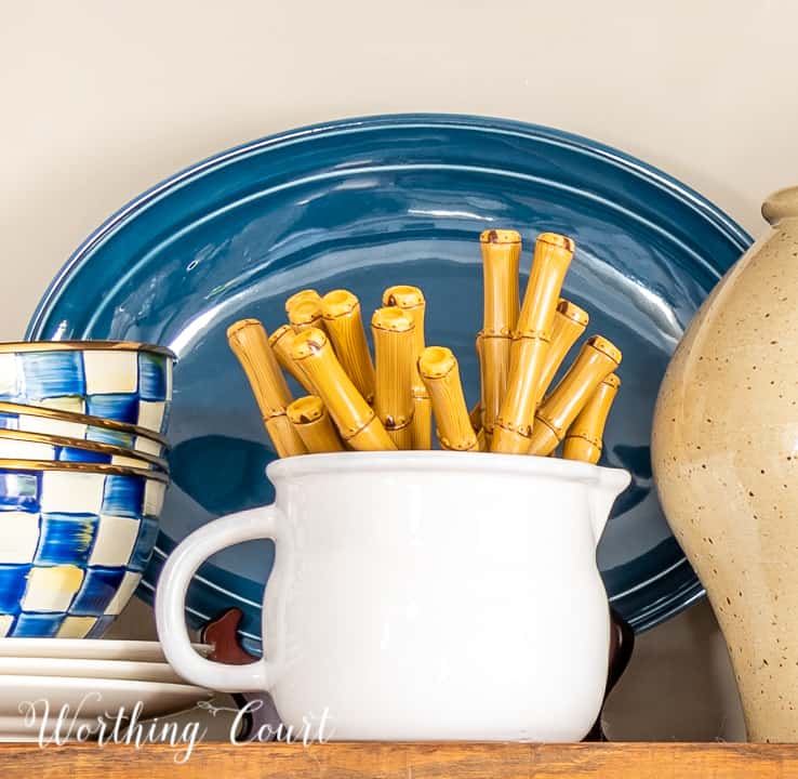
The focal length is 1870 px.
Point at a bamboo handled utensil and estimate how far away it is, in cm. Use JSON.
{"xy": [532, 343], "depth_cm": 71.7}
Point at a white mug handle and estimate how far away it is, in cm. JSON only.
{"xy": [178, 590], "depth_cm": 70.4}
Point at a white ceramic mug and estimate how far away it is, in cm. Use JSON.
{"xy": [419, 594], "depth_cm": 67.6}
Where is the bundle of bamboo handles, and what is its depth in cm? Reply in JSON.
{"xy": [435, 372], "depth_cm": 67.4}
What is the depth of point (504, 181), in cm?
87.9
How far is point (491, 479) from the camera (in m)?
0.686
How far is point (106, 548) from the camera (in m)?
0.756
